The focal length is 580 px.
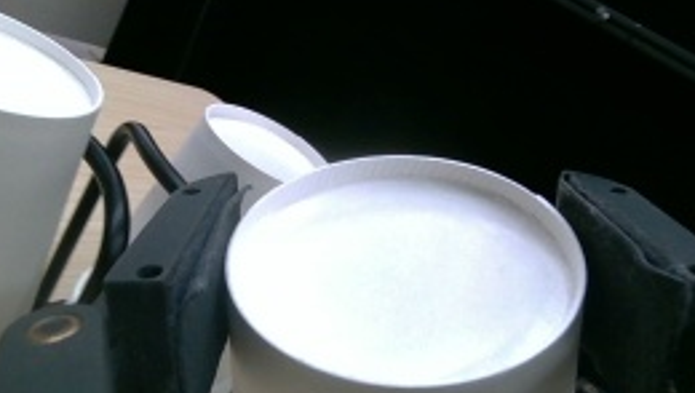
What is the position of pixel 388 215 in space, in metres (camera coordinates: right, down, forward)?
(0.007, 0.003, 0.097)

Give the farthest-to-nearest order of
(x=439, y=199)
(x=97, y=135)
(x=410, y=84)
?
(x=410, y=84) > (x=97, y=135) > (x=439, y=199)

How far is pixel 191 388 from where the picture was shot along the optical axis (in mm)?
76

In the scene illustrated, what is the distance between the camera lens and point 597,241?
3.51 inches

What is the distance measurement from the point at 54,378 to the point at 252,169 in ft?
0.44

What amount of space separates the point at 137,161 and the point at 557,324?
42.6 centimetres

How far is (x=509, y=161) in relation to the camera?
1.14 metres

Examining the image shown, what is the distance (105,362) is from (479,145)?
1.15 metres

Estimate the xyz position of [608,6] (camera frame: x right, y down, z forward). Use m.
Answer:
(0.471, -0.343, 1.037)

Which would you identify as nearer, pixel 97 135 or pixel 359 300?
pixel 359 300

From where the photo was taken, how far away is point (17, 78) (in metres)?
0.13

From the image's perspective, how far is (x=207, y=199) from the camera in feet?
0.30

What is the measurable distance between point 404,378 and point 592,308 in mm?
35

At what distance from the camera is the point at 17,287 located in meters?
0.15

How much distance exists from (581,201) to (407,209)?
0.03 metres

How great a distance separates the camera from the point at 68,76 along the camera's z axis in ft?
0.49

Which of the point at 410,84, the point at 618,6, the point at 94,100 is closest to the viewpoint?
the point at 94,100

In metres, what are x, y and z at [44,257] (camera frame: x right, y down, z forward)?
(-0.080, 0.016, 0.153)

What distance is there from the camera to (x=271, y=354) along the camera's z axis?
0.08 m

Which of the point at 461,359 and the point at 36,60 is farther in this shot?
the point at 36,60

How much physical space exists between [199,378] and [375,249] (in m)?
0.03

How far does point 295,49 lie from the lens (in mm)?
1423

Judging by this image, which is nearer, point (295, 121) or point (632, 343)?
point (632, 343)
